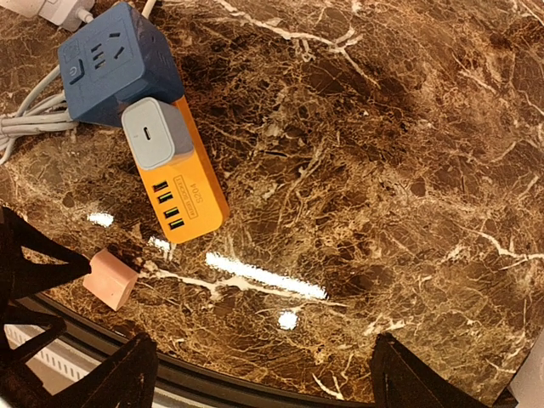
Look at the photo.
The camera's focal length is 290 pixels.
Prompt: If the gripper sweeps from the far left of the camera view to the far right, does it pass the orange power strip before or after passing its current position?
Response: Before

Prompt: Relative to the orange power strip, is a rightward gripper move in the camera view a move away from or toward it?
Response: Away from

